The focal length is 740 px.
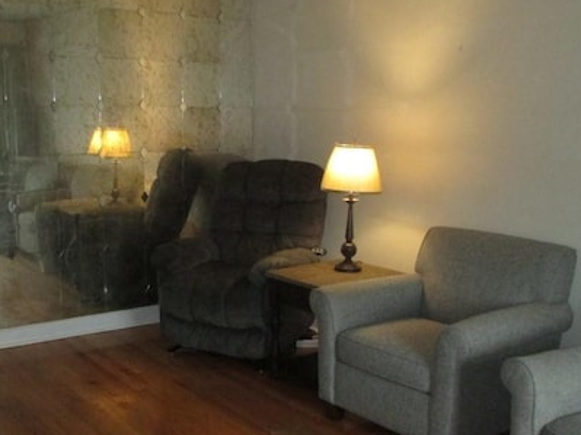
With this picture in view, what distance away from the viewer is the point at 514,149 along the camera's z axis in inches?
139

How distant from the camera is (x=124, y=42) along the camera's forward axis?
449cm

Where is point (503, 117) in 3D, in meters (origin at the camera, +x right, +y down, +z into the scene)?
(0.98, -0.47, 3.58)

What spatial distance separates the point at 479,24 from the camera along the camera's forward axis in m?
3.65

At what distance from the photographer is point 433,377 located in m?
2.89

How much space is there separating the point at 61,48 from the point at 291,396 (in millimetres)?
2335

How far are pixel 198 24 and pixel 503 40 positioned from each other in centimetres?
206

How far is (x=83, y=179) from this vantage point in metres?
4.38

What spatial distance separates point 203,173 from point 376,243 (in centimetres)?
127

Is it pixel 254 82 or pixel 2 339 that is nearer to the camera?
pixel 2 339

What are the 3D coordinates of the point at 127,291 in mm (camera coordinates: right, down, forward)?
(-1057, 481, 4738)

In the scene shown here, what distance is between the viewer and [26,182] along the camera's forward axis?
164 inches

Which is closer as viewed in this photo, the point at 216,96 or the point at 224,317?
the point at 224,317

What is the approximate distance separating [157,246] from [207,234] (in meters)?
0.34

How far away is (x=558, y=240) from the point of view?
11.1 ft

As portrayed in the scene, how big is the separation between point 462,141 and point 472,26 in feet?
1.79

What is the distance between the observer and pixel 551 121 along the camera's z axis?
3.39 meters

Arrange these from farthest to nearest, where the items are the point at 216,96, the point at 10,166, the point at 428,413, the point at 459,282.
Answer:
the point at 216,96
the point at 10,166
the point at 459,282
the point at 428,413

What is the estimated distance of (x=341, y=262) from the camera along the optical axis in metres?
3.88

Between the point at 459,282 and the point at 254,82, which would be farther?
the point at 254,82

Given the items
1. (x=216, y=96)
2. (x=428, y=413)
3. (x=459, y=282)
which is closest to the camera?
(x=428, y=413)

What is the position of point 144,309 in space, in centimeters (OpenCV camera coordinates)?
(-96, 60, 482)

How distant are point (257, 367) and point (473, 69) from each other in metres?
1.91
